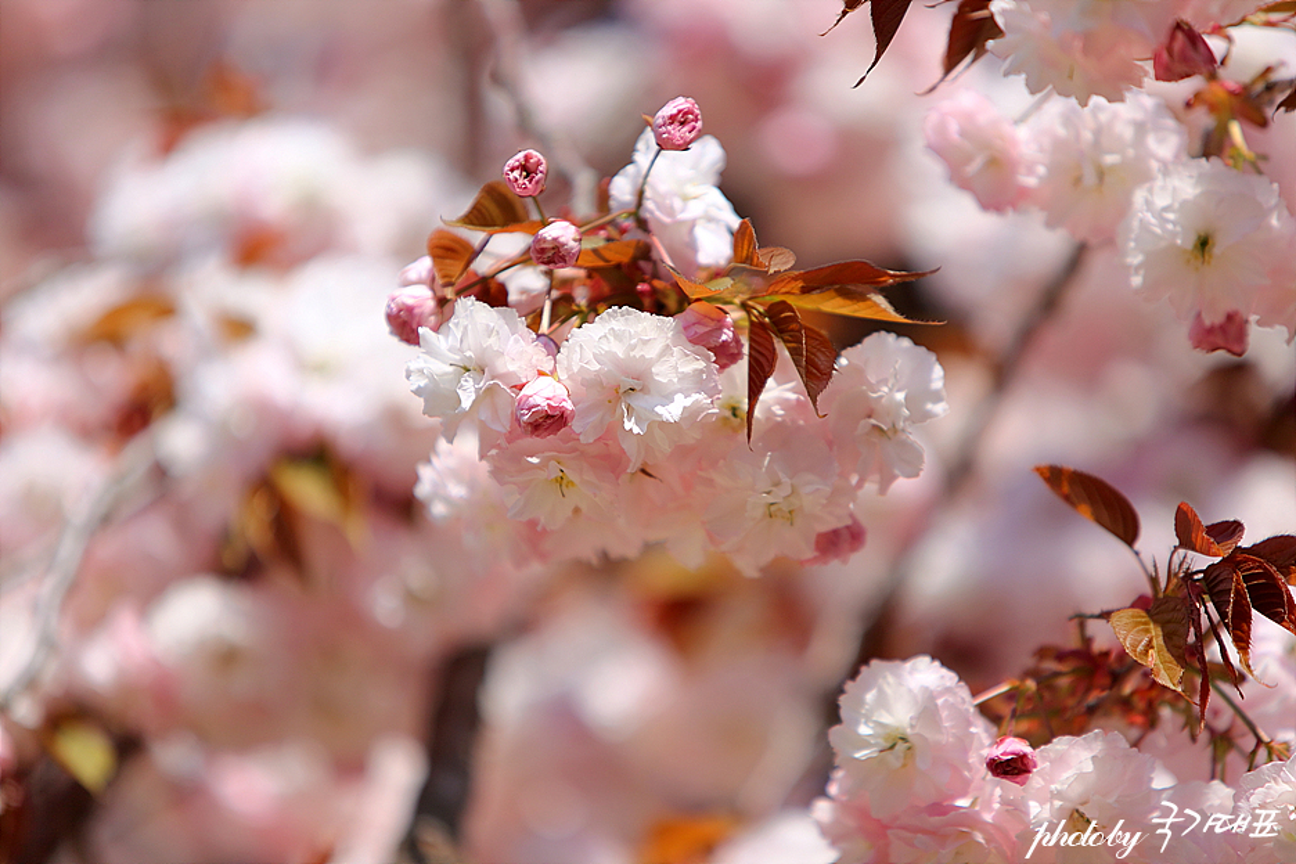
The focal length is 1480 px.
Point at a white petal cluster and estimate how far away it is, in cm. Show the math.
Pixel: (637, 381)
Edges: (567, 339), (699, 418)
Size in pixels = √((699 - 567)² + (418 - 339)²) = 154 px
True size ≈ 4.3 cm
Distance = focal length · true size / size in pixels = 1480 · 4.3 / 154 = 41.3 cm
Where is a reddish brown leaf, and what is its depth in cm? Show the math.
Pixel: (839, 279)
Edges: (770, 284), (935, 272)
Size in pixels = √((935 - 770)² + (284 - 272)²) = 165 px
True size ≈ 4.9 cm
Distance = focal length · true size / size in pixels = 1480 · 4.9 / 165 = 44.0 cm
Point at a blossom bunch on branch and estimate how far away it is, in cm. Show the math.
Pixel: (658, 367)
Edges: (405, 280), (920, 454)
Size in pixels = √((920 - 405)² + (454 - 280)²) = 544 px
True size ≈ 16.3 cm
Distance = focal length · true size / size in pixels = 1480 · 16.3 / 544 = 44.3 cm
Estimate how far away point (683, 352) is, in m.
0.418
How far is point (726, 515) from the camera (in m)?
0.448
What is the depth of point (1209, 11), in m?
0.447
